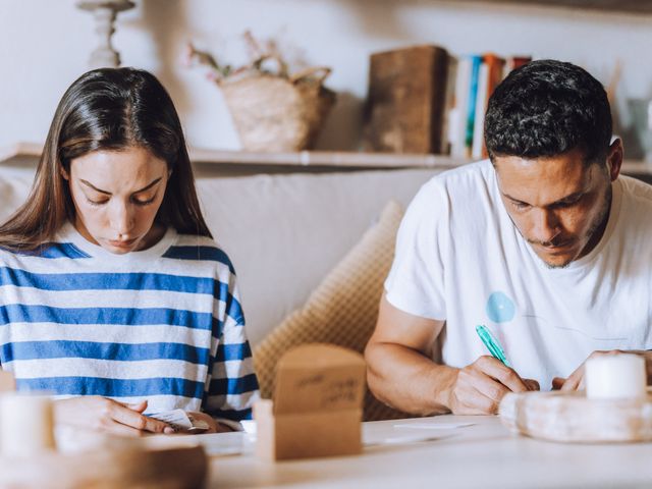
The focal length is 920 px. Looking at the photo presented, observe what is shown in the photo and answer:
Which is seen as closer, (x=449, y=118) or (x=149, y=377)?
(x=149, y=377)

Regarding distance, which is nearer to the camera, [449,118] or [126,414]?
[126,414]

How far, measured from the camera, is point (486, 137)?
1.45 m

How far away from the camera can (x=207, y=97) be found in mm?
2502

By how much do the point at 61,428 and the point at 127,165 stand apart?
1.94ft

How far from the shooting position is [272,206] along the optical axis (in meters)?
2.15

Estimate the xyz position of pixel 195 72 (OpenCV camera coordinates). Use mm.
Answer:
(-354, -464, 2484)

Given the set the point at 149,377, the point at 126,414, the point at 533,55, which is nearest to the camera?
the point at 126,414

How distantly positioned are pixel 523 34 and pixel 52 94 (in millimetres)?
1428

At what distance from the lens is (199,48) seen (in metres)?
2.48

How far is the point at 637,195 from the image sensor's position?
65.9 inches

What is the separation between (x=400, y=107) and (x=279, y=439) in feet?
6.19

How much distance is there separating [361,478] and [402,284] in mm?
912

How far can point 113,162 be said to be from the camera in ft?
4.40

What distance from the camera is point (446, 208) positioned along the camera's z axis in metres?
1.63

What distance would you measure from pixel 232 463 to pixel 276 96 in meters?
1.66

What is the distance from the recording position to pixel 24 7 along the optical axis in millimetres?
2305

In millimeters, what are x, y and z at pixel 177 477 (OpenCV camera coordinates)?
(-104, 164, 646)

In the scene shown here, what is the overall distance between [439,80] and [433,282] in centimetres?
108

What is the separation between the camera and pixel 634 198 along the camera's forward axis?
1.65 metres

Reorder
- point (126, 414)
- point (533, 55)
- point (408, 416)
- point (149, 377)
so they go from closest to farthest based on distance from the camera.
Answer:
point (126, 414) → point (149, 377) → point (408, 416) → point (533, 55)

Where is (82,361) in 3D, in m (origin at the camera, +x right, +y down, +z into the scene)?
(-0.38, 0.18, 1.42)

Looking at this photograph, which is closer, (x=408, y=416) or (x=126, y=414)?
(x=126, y=414)
